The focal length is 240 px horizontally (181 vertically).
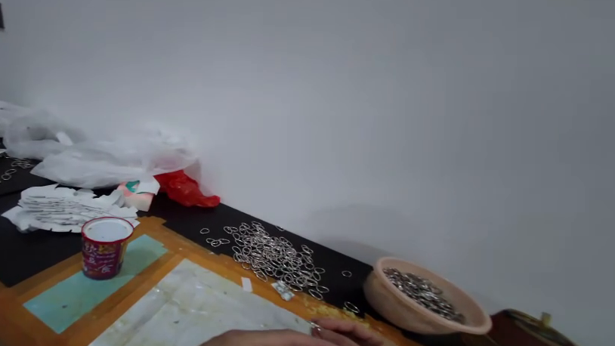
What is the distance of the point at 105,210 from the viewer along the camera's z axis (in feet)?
1.30

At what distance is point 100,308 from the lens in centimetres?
23.8

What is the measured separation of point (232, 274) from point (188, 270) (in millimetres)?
91

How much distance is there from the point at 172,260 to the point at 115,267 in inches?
4.67

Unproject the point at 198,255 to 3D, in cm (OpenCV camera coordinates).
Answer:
(-21.0, 22.7, 44.0)

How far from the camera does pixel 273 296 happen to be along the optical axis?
0.44 metres

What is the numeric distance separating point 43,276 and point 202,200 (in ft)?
1.37

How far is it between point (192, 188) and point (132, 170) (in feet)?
0.60

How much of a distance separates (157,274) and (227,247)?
0.624 feet

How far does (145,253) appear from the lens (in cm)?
37.0

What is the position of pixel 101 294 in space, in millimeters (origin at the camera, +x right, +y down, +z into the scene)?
(-292, 246, 254)

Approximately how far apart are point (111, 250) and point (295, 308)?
36.0 centimetres

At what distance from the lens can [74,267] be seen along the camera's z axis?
265mm

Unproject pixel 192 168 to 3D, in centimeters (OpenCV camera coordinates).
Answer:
(-34.2, -2.6, 69.3)

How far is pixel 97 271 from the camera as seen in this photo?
0.26m

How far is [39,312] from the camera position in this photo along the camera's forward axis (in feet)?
0.60

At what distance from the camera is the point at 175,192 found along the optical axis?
0.56m

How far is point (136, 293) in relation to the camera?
0.951 feet
